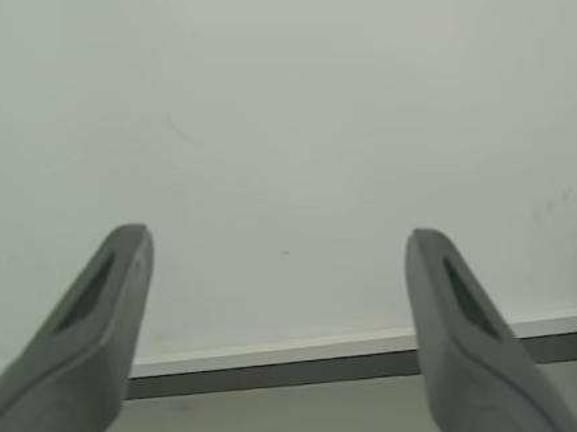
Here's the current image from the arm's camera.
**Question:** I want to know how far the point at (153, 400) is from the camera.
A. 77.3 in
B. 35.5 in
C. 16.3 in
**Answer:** B. 35.5 in

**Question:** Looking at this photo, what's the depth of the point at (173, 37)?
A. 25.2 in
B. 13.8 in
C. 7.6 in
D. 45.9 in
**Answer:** A. 25.2 in

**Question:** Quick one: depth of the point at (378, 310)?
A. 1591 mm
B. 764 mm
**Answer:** B. 764 mm

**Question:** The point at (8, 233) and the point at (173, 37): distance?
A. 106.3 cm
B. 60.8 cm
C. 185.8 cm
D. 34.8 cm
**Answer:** D. 34.8 cm

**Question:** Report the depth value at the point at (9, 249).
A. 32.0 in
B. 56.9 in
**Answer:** A. 32.0 in

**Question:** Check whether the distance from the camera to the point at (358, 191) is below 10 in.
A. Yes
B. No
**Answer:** B. No

